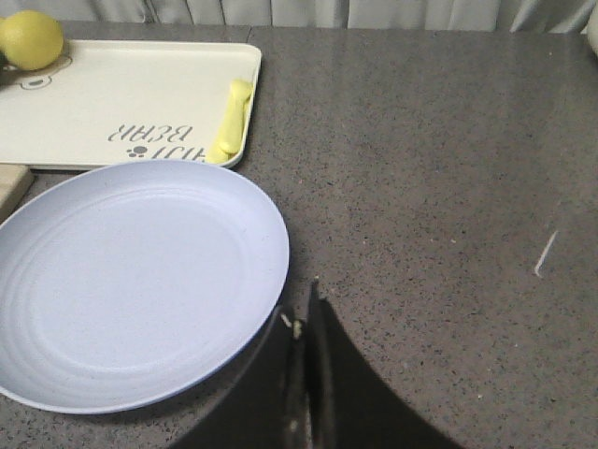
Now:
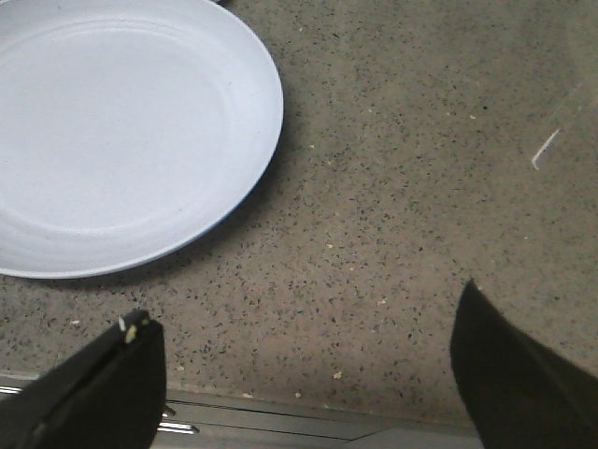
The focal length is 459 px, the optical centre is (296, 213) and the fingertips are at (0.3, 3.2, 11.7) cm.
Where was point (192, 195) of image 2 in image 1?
[216, 329]
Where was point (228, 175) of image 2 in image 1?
[245, 309]
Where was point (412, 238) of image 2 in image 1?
[413, 353]
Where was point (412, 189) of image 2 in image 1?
[408, 308]
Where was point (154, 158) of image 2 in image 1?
[183, 300]
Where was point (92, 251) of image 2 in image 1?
[130, 387]
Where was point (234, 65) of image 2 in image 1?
[247, 216]
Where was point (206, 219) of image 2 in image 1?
[228, 350]
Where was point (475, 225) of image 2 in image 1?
[468, 337]
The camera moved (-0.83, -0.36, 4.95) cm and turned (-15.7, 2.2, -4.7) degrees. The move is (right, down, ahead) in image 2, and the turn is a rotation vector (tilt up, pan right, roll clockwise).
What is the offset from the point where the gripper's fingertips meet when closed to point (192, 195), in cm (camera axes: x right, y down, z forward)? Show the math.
In image 1: (216, 329)
Lens distortion: small
Without the rotation = (216, 329) rotated by (15.7, -2.2, 4.7) degrees = (196, 194)
Parallax in x = 196 - 192 = 4 px, too small to triangulate
Depth ≈ 27.8 cm
Right of the camera = (x - centre x) · depth / focal length = (192 - 296) · 27.8 / 459 = -6.3 cm
Down from the camera = (y - centre y) · depth / focal length = (195 - 213) · 27.8 / 459 = -1.1 cm
From the fingertips = (right, down, depth) - fingertips = (-6.3, -1.1, 27.8) - (0.3, 3.2, 11.7) = (-6.6, -4.3, 16.1) cm
If I closed now, would that point be between the fingertips? no
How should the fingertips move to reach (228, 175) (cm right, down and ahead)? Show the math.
In image 1: (245, 309)
Lens distortion: small
Without the rotation = (245, 309) rotated by (15.7, -2.2, 4.7) degrees = (226, 177)
Parallax in x = 226 - 228 = -2 px, too small to triangulate
Depth ≈ 28.1 cm
Right of the camera = (x - centre x) · depth / focal length = (228 - 296) · 28.1 / 459 = -4.2 cm
Down from the camera = (y - centre y) · depth / focal length = (175 - 213) · 28.1 / 459 = -2.3 cm
From the fingertips = (right, down, depth) - fingertips = (-4.2, -2.3, 28.1) - (0.3, 3.2, 11.7) = (-4.5, -5.5, 16.4) cm
If I closed now, would that point be between the fingertips? no
